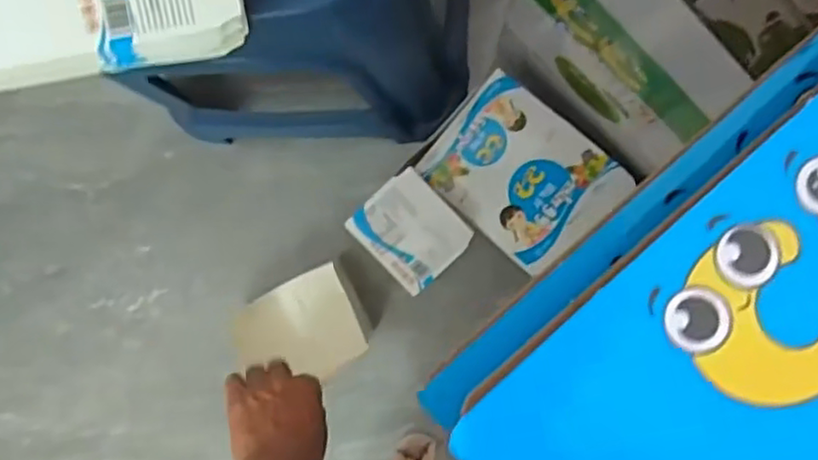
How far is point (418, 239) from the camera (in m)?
0.669
